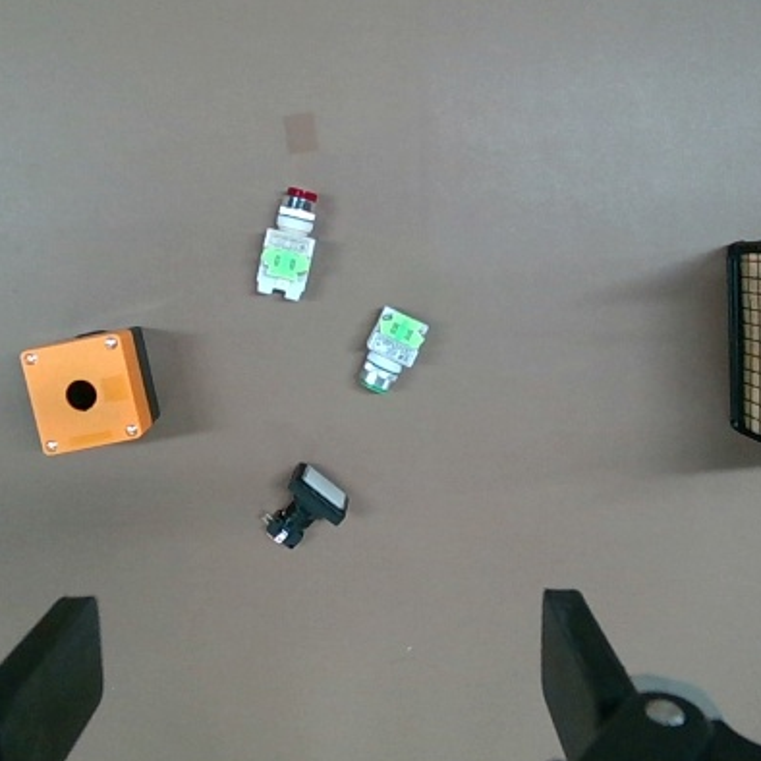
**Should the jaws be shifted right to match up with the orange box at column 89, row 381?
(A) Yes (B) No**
(B) No

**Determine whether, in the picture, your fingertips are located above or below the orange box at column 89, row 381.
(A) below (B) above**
(A) below

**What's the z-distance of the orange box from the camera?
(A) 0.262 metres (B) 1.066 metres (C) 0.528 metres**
(C) 0.528 metres

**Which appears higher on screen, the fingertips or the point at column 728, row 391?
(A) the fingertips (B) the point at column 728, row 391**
(B) the point at column 728, row 391

